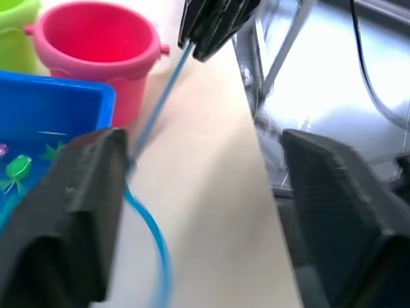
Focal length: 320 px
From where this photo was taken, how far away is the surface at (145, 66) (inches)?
Looking through the camera, the surface at (145, 66) is about 11.6 inches away.

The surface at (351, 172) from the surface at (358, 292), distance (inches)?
The segment joining the surface at (351, 172) and the surface at (358, 292) has a length of 0.9 inches.

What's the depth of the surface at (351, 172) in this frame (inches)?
The range from the camera to the surface at (351, 172) is 2.7 inches.

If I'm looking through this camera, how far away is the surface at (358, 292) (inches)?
From the look of it, the surface at (358, 292) is 2.5 inches from the camera.

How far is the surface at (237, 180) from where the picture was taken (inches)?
In camera coordinates, the surface at (237, 180) has a depth of 13.4 inches.

